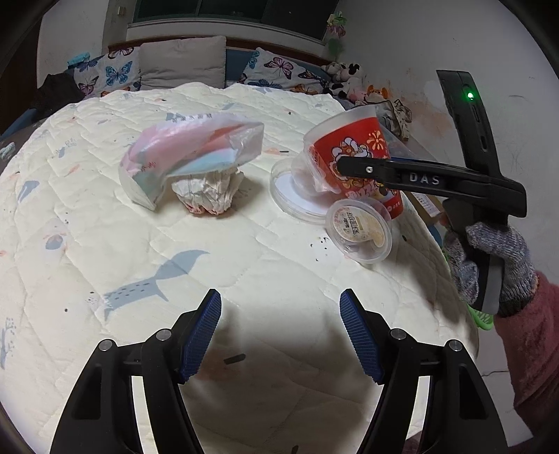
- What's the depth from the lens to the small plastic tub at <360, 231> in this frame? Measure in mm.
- The small plastic tub at <360, 231> sits about 184 mm away.
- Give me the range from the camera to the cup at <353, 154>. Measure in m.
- Looks like 0.182 m.
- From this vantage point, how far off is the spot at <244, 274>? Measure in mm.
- It's roughly 170 mm from the lens.
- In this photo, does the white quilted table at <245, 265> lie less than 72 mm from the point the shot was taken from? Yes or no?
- No
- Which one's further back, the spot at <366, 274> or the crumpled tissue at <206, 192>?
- The spot at <366, 274> is the farther one.
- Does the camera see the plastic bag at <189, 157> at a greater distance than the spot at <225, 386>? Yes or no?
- Yes
